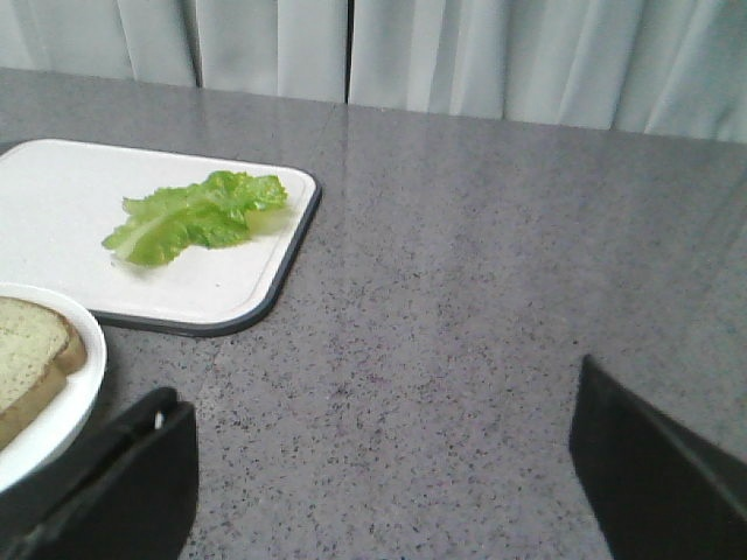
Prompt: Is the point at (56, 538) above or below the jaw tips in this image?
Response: The point at (56, 538) appears below the jaw tips in the image.

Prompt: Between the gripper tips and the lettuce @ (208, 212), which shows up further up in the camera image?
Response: The lettuce @ (208, 212) is further up in the camera image.

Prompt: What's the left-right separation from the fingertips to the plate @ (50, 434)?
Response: Something like 17.3 cm left.

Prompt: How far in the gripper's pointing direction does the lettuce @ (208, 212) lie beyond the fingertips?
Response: Approximately 35.6 cm.

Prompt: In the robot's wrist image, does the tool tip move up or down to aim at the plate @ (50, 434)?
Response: Direction: down.

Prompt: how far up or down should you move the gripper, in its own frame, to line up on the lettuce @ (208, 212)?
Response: Move the gripper 5.3 cm down.

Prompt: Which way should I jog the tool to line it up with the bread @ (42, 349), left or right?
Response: Looks like left.

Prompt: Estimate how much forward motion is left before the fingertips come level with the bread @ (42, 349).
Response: I'd say 19.5 cm.

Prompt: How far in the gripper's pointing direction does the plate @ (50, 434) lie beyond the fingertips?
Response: Around 15.7 cm forward.

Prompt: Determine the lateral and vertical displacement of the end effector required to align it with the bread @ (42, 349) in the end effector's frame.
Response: Move 19.2 cm left and 9.0 cm down.

